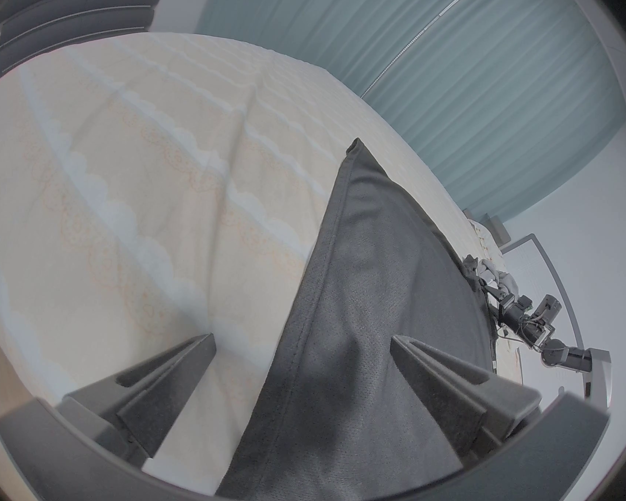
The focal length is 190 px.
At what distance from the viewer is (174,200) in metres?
0.094

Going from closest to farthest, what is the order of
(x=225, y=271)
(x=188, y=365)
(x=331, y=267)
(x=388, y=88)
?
1. (x=188, y=365)
2. (x=225, y=271)
3. (x=331, y=267)
4. (x=388, y=88)

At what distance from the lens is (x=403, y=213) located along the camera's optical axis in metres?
0.275

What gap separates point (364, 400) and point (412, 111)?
164.5cm

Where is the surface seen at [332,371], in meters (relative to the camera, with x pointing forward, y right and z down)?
(0.099, 0.012, 0.069)

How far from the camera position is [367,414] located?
95 millimetres

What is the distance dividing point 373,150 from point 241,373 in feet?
1.469

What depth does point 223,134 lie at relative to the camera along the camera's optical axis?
14.0cm

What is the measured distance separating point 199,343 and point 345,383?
82 mm

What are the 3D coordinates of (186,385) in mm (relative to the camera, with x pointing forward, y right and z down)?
(58, -51, 56)

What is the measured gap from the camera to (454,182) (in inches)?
53.92

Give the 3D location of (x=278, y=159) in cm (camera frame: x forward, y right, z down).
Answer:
(16.9, -3.2, -8.7)

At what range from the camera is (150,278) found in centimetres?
7.2

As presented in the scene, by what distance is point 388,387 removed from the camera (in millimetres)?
115

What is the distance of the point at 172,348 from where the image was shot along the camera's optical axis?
0.061 meters

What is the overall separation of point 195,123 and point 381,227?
0.212 meters

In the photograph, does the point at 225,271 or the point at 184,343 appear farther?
the point at 225,271

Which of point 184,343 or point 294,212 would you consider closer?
point 184,343

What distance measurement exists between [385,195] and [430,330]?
186mm

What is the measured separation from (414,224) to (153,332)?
331mm

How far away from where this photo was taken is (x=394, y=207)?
0.260 meters

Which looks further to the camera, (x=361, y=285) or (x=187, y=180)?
(x=361, y=285)

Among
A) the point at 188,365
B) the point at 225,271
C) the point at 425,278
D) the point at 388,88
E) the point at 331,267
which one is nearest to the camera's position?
the point at 188,365
